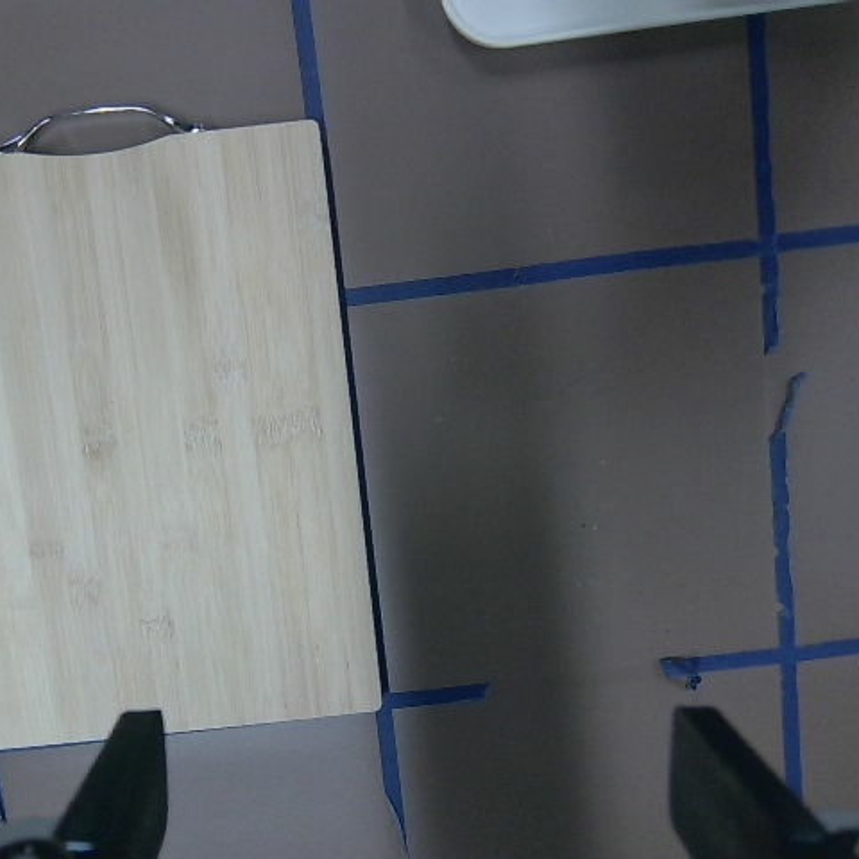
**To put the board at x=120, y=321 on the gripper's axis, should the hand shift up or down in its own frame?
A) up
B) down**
A)

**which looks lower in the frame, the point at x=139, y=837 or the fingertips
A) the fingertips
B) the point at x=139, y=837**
B)

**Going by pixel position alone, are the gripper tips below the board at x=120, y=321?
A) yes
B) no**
A)

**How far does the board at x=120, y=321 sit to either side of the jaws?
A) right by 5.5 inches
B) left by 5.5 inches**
B)

